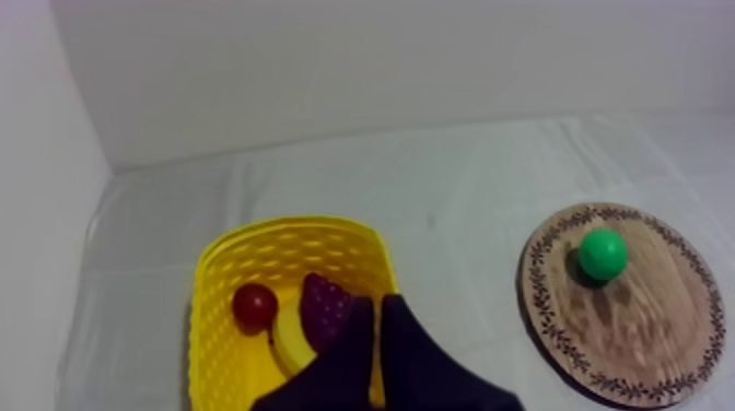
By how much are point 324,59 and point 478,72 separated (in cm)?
25.4

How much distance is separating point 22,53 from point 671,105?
3.894ft

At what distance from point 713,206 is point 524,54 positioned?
0.41m

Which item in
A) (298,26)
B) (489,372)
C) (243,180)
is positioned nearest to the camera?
(489,372)

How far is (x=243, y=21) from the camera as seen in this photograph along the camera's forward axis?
0.56m

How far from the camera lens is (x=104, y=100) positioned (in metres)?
0.61

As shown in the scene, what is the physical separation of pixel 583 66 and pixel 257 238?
62.2 centimetres

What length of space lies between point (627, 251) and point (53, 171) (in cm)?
82.7

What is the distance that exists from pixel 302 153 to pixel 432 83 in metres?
0.24

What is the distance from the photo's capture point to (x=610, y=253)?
1.452 ft

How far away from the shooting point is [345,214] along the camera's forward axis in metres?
0.58

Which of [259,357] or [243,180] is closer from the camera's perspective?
[259,357]

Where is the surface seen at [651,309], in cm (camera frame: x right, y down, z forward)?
(34.7, 12.3, 42.1)

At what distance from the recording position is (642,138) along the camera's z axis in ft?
2.08

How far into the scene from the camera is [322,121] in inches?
27.44

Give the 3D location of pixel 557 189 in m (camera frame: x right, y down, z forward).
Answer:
(0.276, -0.029, 0.572)

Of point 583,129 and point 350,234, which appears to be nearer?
point 350,234

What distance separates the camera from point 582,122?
67.6 cm

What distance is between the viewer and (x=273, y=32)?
0.58 metres

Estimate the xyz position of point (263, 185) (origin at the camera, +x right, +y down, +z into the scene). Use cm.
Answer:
(-16.0, -3.7, 63.7)

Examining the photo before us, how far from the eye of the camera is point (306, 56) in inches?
24.26

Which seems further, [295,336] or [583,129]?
[583,129]

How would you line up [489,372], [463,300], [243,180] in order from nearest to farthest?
[489,372] → [463,300] → [243,180]
